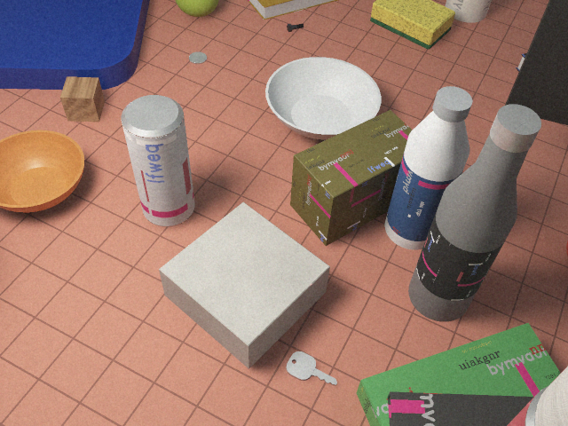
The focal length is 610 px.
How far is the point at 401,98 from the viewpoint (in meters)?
0.76

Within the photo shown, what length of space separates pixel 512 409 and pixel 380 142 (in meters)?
0.27

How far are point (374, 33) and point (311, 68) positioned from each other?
0.15 m

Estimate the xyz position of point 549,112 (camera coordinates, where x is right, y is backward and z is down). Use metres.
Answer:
(0.268, -0.603, -0.102)

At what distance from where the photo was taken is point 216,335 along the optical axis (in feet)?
1.77

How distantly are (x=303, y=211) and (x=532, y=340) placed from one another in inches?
9.84

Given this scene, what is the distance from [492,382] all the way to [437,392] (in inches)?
1.93

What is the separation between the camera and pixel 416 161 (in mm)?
530

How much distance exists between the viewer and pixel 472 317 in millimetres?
572

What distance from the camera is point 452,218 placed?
46.7 cm

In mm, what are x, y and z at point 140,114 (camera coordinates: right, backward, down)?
(-123, -532, -85)

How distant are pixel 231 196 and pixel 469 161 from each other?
0.28m

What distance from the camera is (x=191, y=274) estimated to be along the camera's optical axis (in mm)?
537

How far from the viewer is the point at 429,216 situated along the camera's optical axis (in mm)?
575

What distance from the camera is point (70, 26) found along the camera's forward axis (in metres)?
0.82

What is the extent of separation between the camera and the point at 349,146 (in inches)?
23.47

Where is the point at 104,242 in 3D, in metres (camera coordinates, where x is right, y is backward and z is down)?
(-0.177, -0.611, 0.029)
